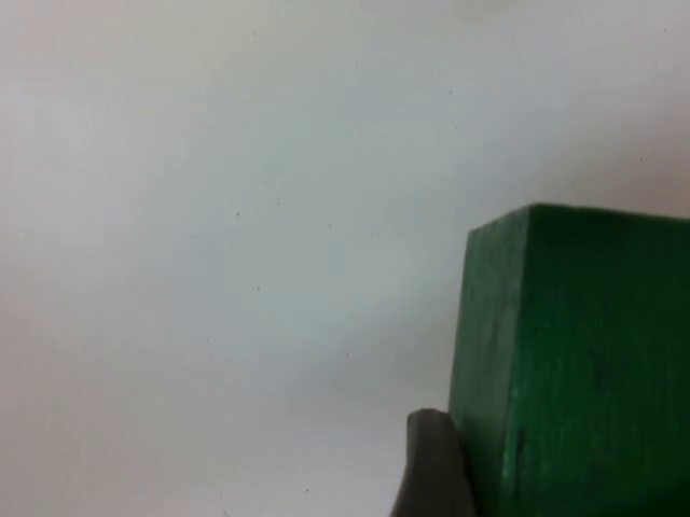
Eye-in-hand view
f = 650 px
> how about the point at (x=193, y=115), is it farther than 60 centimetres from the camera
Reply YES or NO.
NO.
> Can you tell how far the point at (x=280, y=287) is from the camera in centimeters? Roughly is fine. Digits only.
31
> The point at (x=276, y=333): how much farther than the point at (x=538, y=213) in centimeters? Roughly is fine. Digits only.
22
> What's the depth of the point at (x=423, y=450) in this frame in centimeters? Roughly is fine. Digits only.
10
